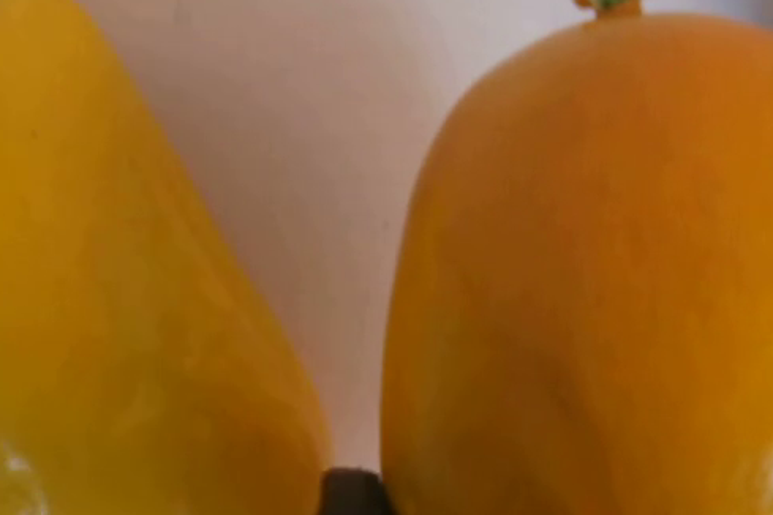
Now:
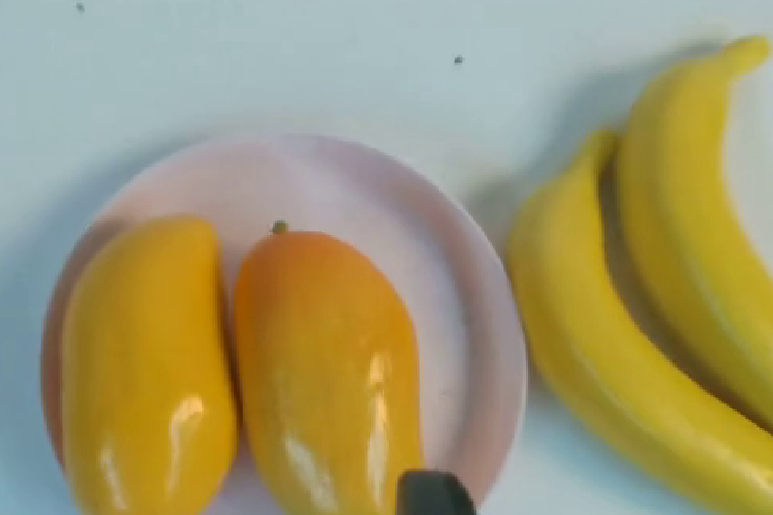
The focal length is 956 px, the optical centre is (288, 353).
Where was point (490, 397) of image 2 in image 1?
out of view
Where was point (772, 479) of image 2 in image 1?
out of view
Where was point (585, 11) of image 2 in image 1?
out of view
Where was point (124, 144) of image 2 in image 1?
out of view
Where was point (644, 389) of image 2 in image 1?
out of view
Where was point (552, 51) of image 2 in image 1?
out of view
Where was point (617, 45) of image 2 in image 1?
out of view
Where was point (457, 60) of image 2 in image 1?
out of view
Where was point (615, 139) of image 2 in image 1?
out of view
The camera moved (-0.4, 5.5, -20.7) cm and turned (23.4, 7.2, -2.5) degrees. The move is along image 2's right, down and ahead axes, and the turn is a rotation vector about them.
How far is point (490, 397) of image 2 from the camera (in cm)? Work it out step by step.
Match in image 1: out of view, so can't triangulate
Depth by eye ≈ 37.2 cm
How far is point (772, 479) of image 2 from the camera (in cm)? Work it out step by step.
Match in image 1: out of view, so can't triangulate
Depth by eye ≈ 34.6 cm
